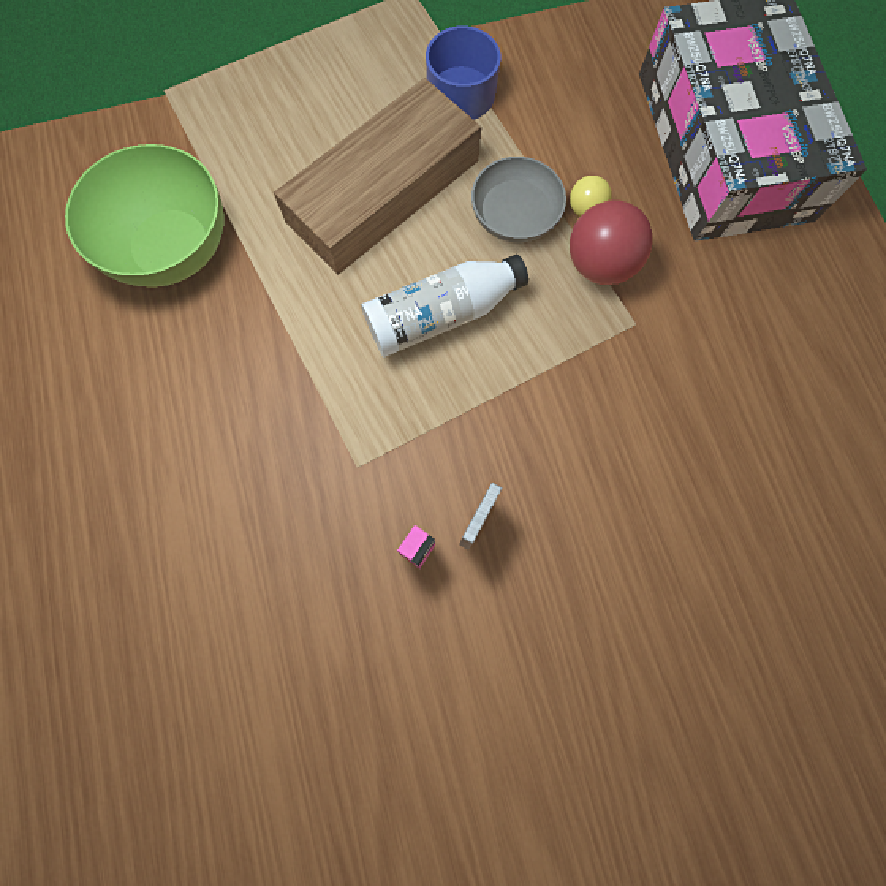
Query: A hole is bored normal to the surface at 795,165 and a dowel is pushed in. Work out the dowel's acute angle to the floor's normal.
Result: 0 degrees
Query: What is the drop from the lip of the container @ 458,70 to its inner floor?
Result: 0.044 meters
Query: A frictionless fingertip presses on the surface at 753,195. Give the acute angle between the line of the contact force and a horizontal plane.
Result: 1 degree
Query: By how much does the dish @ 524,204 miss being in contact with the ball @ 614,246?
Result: 0.020 meters
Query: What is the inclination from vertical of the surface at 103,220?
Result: 34 degrees
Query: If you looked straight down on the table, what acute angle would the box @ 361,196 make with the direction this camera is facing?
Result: 45 degrees
